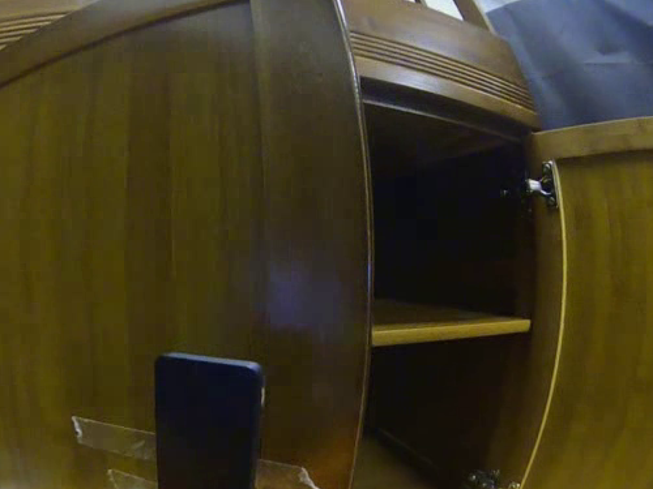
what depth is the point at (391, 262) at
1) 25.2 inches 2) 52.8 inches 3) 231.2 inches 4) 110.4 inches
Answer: 1) 25.2 inches
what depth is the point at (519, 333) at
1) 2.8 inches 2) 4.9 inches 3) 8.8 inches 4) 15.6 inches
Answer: 4) 15.6 inches
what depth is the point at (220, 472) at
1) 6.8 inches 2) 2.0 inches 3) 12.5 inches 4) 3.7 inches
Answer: 4) 3.7 inches
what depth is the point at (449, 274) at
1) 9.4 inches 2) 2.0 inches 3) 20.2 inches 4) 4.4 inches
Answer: 3) 20.2 inches
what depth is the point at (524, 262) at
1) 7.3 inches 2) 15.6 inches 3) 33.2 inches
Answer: 2) 15.6 inches
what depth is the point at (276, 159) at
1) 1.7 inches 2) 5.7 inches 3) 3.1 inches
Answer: 2) 5.7 inches
